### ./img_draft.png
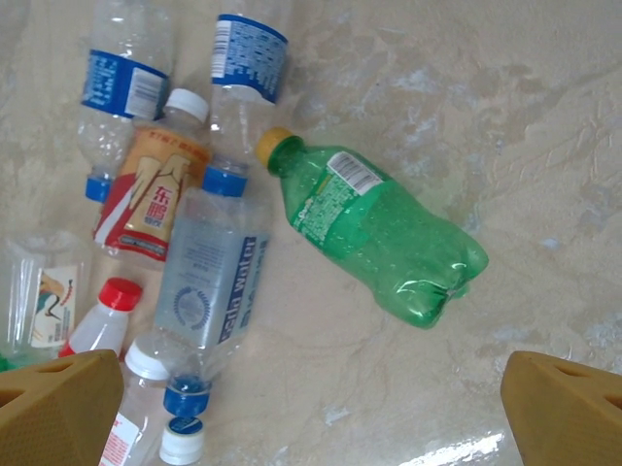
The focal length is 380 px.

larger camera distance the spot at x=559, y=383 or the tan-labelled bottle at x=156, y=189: The tan-labelled bottle at x=156, y=189
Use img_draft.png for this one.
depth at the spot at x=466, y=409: 24.2 cm
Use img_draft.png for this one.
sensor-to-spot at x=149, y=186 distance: 26.1 cm
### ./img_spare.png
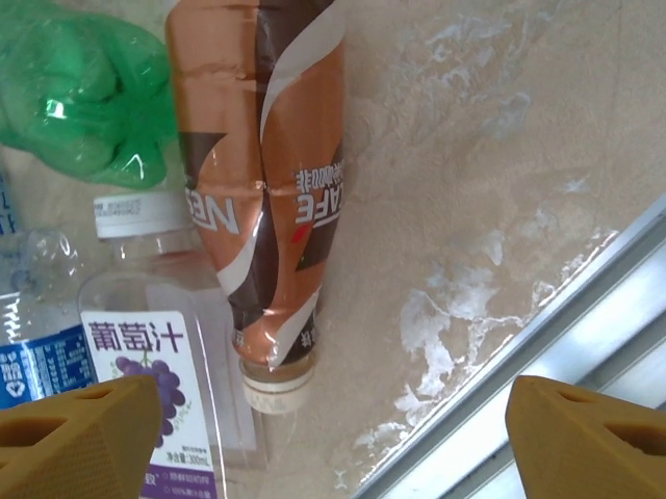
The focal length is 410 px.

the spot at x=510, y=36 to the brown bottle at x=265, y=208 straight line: 11.1 cm
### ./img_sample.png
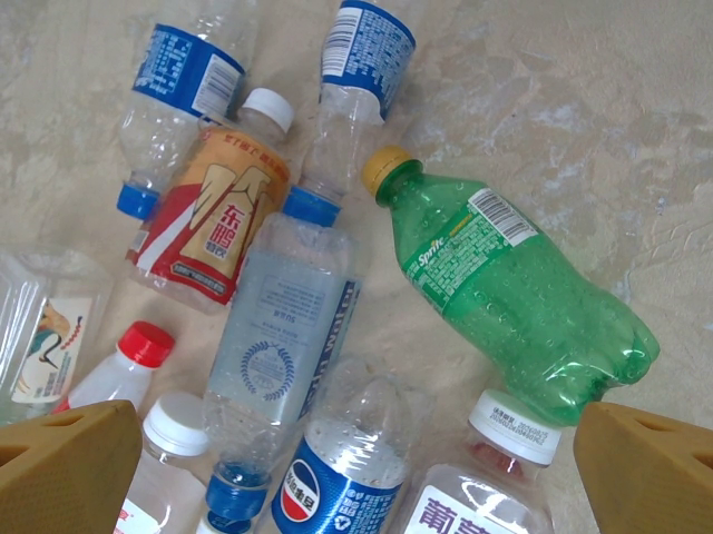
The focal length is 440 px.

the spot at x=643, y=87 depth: 23.0 cm
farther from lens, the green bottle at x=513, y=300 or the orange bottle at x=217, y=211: The orange bottle
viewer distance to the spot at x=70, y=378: 28.9 cm
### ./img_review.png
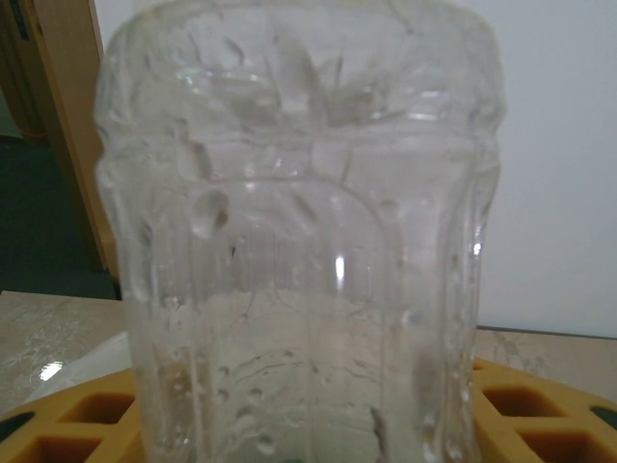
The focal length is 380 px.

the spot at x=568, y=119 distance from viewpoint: 39.0 cm
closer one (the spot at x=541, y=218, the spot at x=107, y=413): The spot at x=107, y=413
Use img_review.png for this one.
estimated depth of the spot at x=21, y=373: 45.7 cm
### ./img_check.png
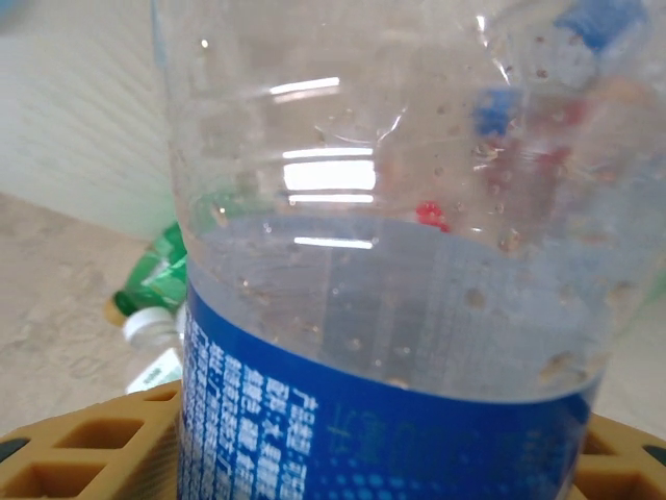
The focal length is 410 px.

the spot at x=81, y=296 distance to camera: 43.3 cm
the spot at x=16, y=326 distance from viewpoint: 45.8 cm
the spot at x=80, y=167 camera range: 27.9 cm
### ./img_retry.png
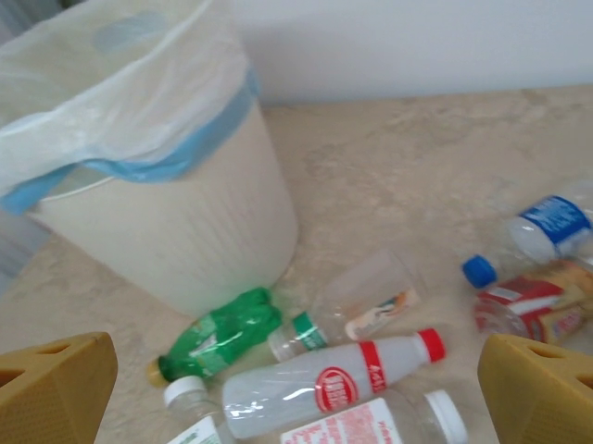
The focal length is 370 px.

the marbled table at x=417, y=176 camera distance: 49.7 cm
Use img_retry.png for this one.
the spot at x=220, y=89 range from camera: 27.5 cm
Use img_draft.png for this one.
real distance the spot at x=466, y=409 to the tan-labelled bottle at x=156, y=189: 25.1 cm
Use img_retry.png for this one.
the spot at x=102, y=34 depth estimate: 40.6 cm
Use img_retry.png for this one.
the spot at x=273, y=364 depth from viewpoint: 35.2 cm
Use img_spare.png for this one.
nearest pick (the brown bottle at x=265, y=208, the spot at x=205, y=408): The brown bottle at x=265, y=208
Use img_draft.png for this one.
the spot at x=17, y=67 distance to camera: 39.4 cm
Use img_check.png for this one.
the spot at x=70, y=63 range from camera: 22.7 cm
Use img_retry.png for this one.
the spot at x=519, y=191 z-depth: 43.5 cm
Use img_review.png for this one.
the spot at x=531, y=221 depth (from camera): 48.3 cm
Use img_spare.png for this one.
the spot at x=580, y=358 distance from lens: 17.4 cm
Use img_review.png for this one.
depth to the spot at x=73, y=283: 144.9 cm
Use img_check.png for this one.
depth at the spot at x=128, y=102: 26.5 cm
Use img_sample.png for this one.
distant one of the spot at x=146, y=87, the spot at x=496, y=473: The spot at x=146, y=87
